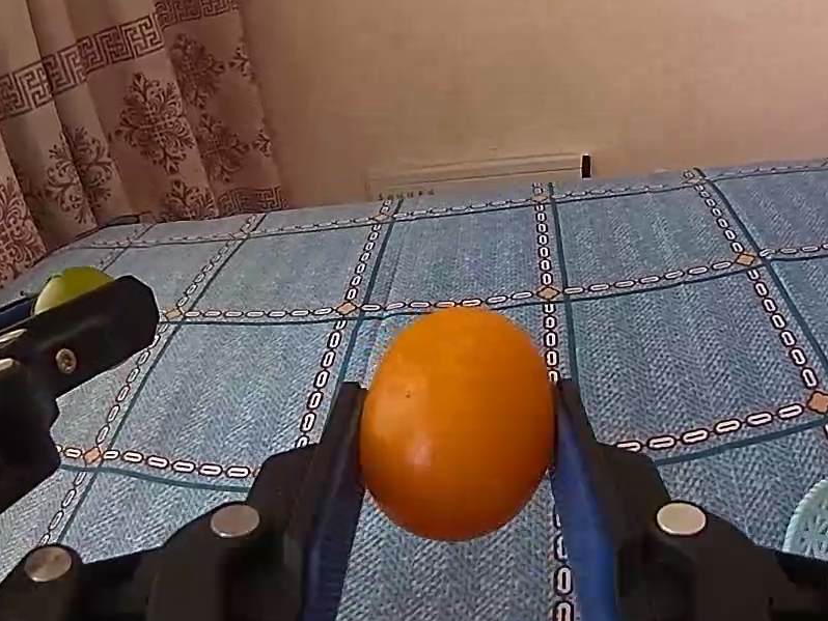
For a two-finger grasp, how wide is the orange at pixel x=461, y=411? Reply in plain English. That'd be about 3.2 cm.
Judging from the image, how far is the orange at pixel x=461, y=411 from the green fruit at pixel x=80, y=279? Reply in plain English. Somewhere around 10.9 cm.
